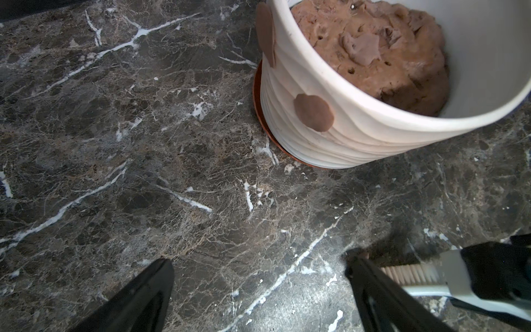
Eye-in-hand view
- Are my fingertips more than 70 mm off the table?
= Yes.
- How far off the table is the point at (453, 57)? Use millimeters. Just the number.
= 120
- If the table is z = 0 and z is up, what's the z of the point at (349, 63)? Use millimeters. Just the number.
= 113
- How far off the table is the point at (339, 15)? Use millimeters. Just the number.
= 108
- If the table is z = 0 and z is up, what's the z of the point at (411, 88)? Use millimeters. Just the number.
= 114
